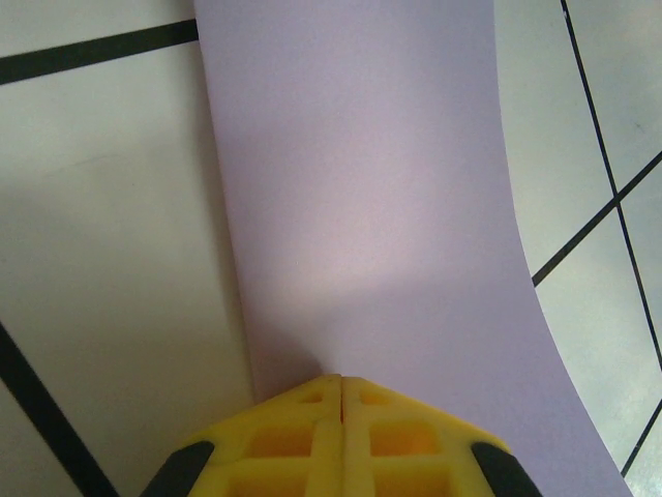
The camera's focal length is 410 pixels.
At what distance from the camera does the point at (396, 275) appear? No need to be exact. Spell it out.

ten centimetres

Based on this photo, what's the distance between the point at (410, 439) and the point at (479, 120)? No need to be exact. Spell it out.

ten centimetres

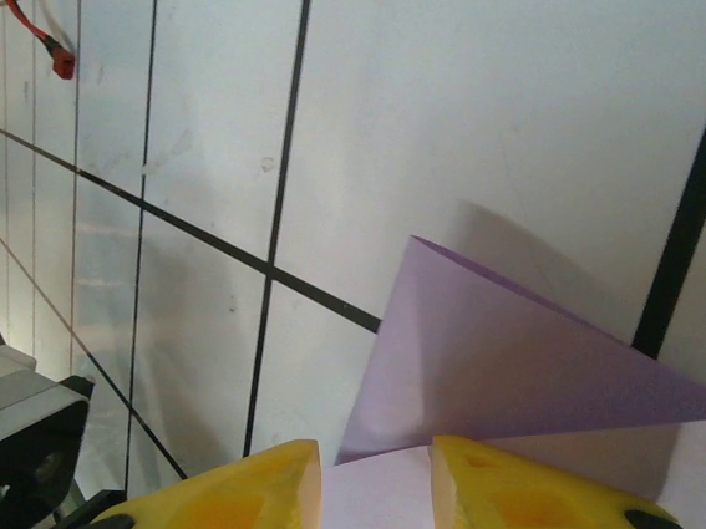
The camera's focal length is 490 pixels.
At what distance from the camera does the point at (589, 96) appear? No need to be exact. Spell it out.

eight centimetres

Based on this photo, what's the distance between the point at (528, 493) and the point at (26, 380)? No need to be exact. Spell it out.

fifteen centimetres

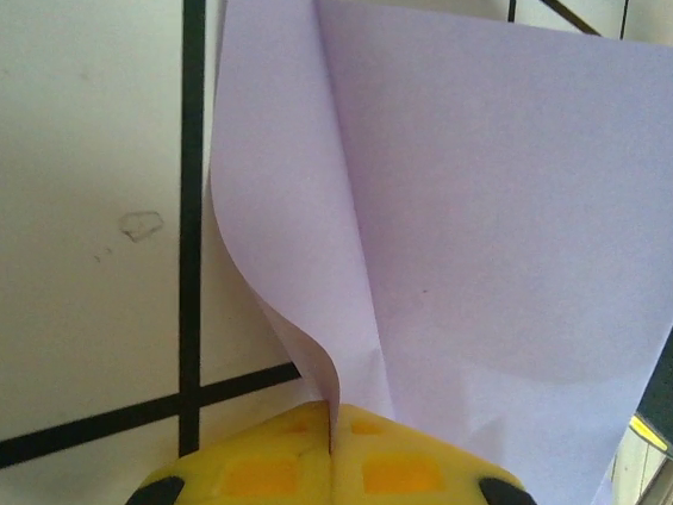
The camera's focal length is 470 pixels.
At what distance from the camera does the point at (384, 385) appear? No need to be exact. Spell it out.

eleven centimetres

Based on this photo, what's the distance between the point at (14, 360) and the point at (92, 206)? No need to be exact. Spell it out.

two centimetres

